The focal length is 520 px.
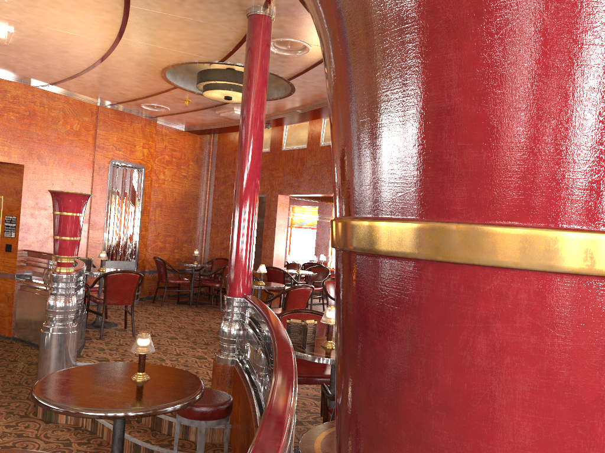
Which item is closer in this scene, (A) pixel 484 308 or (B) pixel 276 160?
(A) pixel 484 308

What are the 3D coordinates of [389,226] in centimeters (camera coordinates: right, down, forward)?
(5, 0, 30)

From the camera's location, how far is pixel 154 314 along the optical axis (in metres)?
7.97

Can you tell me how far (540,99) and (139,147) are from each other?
9.17m

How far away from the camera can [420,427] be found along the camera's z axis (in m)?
0.29

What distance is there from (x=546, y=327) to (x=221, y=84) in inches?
250

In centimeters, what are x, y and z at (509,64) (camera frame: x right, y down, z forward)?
(10, -8, 25)

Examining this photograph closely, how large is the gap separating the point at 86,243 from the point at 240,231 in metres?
4.93

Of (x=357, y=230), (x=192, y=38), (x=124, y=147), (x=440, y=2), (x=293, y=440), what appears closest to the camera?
(x=440, y=2)

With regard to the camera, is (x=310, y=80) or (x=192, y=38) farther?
(x=310, y=80)

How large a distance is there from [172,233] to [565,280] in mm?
9895

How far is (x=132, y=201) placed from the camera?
29.5ft

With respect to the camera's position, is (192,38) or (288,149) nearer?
(192,38)

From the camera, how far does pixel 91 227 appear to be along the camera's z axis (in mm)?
8238

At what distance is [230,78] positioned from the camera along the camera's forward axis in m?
6.16

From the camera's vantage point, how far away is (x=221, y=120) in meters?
8.89

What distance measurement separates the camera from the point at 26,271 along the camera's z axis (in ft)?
24.1

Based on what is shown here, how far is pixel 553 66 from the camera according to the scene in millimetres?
247

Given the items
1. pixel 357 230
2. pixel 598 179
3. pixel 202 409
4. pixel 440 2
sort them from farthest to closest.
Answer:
pixel 202 409, pixel 357 230, pixel 440 2, pixel 598 179

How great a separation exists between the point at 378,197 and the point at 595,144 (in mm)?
115

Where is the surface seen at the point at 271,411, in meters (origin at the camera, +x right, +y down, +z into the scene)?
(-0.09, 0.54, 1.58)

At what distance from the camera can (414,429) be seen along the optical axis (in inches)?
11.6

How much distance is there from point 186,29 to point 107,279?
2.95 m
